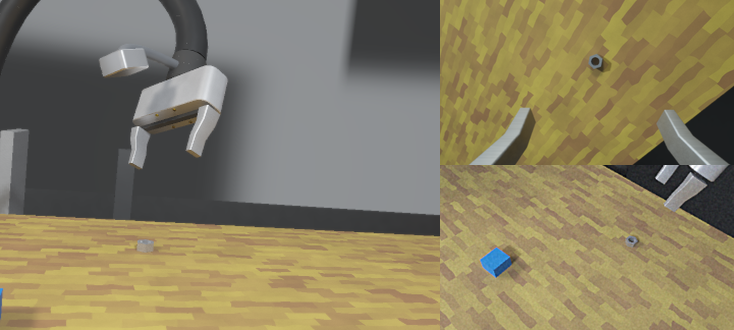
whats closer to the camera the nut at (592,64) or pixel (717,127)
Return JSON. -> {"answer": "nut at (592,64)"}
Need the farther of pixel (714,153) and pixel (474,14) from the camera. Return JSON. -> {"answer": "pixel (474,14)"}
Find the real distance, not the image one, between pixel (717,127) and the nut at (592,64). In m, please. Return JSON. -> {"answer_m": 1.012}
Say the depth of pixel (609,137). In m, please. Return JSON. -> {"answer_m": 0.234}
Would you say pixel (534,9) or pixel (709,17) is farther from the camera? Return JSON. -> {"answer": "pixel (534,9)"}
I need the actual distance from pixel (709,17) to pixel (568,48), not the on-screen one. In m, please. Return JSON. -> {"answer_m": 0.184}
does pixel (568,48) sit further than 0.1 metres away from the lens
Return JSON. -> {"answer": true}
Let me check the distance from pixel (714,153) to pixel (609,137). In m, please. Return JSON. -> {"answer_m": 0.167}
